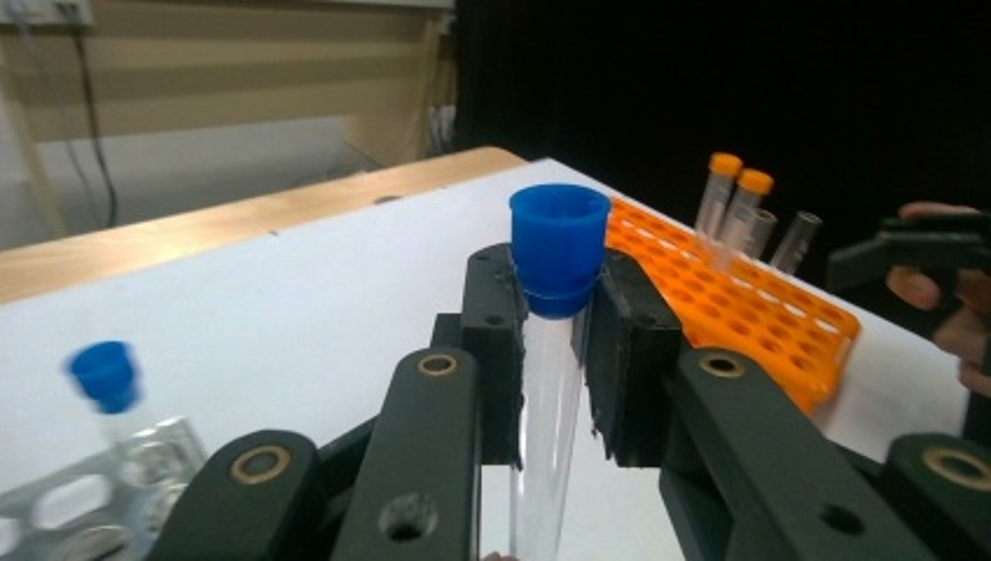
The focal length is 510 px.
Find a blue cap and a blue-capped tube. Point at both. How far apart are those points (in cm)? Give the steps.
Blue cap: at (569, 276), depth ≈ 9.4 cm
Blue-capped tube: at (552, 356), depth ≈ 10.0 cm
Offset in the image plane ≈ 1.6 cm
Depth offset = 10.0 - 9.4 = 0.6 cm
Total distance = √(offset in the image plane² + depth offset²) = √(1.6² + 0.6²) = 1.7 cm
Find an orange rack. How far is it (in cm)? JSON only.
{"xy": [744, 309], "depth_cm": 37.8}
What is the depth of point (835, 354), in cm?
35.0
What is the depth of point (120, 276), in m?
0.37
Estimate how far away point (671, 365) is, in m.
0.08
